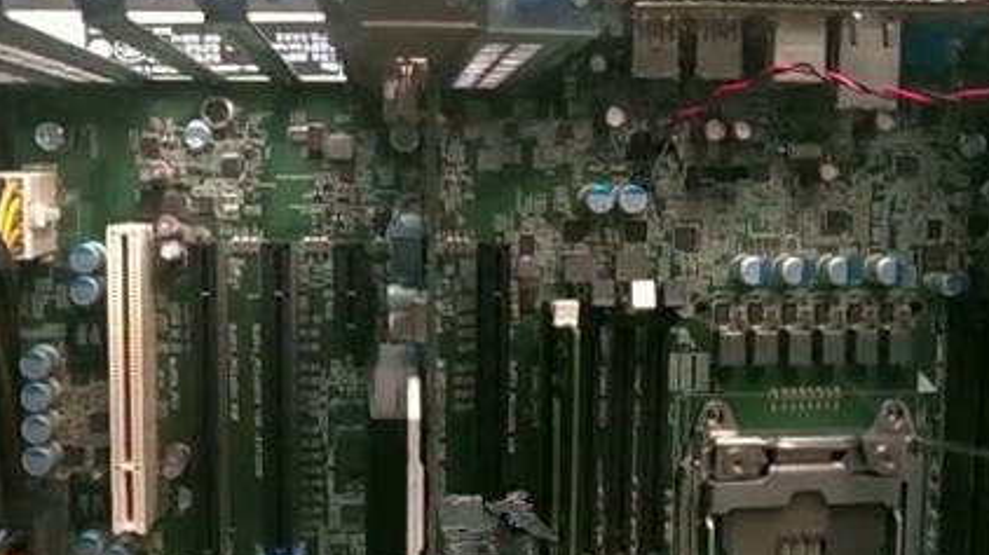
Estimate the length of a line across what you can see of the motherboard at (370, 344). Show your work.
Actual size ≈ 27.1 cm
Edges: (24, 354), (945, 328)
Size in pixels = √((945 − 24)² + (354 − 328)²) = 921 px
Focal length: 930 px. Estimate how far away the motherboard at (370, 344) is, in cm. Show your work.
Distance = focal length × actual size / size in pixels = 930 × 27.1 / 921 = 27.4 cm
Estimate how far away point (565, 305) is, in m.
0.25
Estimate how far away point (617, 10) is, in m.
0.24
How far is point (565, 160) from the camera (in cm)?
26.9
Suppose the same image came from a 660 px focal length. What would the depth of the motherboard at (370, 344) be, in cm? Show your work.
Distance = focal length × actual size / size in pixels = 660 × 27.1 / 921 = 19.4 cm
